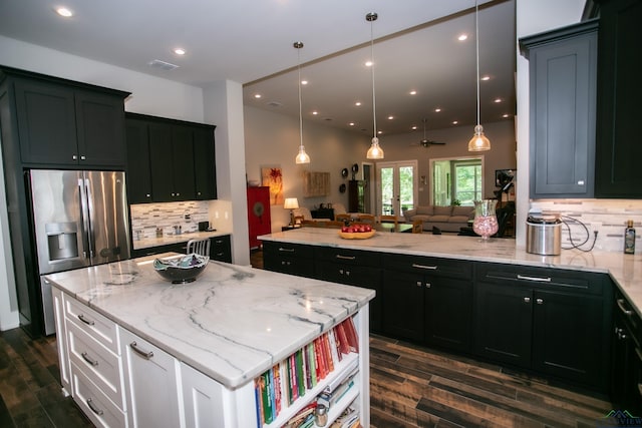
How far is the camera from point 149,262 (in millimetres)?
2664

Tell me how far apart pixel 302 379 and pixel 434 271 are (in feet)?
5.65

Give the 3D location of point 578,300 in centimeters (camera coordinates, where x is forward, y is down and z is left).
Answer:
(215, 59, -175)

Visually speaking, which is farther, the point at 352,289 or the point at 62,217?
the point at 62,217

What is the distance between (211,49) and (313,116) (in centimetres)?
467

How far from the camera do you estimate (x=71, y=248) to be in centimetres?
340

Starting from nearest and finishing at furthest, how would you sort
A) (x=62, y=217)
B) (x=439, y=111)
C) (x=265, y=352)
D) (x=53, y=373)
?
(x=265, y=352), (x=53, y=373), (x=62, y=217), (x=439, y=111)

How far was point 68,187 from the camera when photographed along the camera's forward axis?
336 centimetres

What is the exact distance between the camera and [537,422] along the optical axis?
77.0 inches

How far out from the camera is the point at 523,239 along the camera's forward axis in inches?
110

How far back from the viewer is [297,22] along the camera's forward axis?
3.31 m

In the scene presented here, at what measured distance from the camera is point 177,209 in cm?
505

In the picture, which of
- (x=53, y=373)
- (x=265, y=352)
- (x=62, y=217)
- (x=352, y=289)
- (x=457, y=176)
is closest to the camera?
(x=265, y=352)

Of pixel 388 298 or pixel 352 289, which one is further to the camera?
pixel 388 298

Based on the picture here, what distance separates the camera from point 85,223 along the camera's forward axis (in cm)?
347

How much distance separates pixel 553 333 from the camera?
2266 mm

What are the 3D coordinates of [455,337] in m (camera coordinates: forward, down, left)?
(2.67, 1.04, -1.14)

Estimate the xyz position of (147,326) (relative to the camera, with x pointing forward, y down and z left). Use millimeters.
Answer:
(1369, 485, 747)

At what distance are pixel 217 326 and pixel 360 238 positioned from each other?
224cm

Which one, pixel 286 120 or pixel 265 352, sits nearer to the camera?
pixel 265 352

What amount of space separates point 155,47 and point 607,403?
531 cm

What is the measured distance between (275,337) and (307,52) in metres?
3.79

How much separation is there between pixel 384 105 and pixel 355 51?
3.11m
